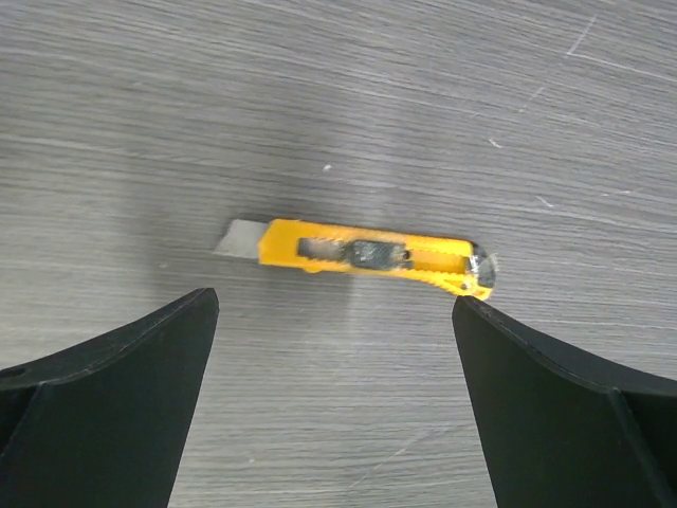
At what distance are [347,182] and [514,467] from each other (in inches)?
5.88

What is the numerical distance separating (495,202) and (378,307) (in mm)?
90

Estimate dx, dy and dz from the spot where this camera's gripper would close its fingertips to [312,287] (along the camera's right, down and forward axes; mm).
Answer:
(-11, -1, 65)

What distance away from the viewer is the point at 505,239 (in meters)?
0.239

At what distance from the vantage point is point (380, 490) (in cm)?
24.0

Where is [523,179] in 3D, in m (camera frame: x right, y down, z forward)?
(0.105, -0.043, 0.237)

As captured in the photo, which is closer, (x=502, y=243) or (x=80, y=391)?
(x=80, y=391)

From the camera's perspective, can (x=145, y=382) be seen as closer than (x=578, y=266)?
Yes

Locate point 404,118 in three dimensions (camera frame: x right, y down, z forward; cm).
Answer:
(3.4, -7.1, 21.5)

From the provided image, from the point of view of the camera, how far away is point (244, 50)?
193 mm

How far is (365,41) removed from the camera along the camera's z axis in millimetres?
206

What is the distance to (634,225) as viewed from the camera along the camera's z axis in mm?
262

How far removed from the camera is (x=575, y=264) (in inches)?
10.00

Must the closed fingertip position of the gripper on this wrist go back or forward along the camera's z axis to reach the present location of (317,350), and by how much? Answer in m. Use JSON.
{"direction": "forward", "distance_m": 0.071}

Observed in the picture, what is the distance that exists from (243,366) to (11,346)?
0.104 m

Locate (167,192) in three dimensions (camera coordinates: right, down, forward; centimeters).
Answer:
(-8.0, -2.9, 19.2)

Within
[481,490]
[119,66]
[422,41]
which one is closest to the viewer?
[119,66]

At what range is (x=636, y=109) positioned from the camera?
25.1 centimetres

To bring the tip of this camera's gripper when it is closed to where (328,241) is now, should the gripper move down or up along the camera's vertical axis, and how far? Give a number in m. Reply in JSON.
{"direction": "up", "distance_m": 0.024}

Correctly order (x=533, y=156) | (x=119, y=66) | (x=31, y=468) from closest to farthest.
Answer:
(x=31, y=468), (x=119, y=66), (x=533, y=156)

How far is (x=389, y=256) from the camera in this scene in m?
0.215

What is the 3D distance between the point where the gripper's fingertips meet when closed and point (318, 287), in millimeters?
67

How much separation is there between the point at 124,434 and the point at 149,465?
0.69 inches

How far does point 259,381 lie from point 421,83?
0.177 metres

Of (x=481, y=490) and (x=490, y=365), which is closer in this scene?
(x=490, y=365)

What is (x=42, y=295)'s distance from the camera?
18.4 cm

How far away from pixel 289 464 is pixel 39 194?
7.11 inches
